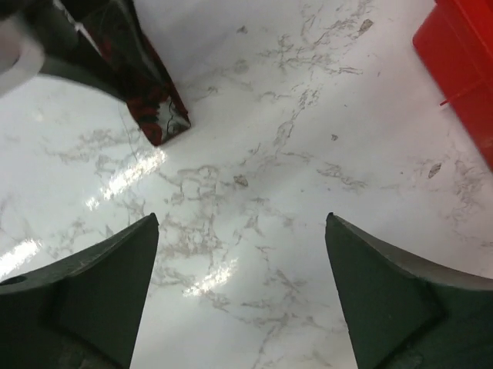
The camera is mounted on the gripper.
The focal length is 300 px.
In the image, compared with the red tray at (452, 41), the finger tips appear lower.
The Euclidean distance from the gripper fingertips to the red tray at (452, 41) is 7.1 inches.
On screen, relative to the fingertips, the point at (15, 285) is lower.
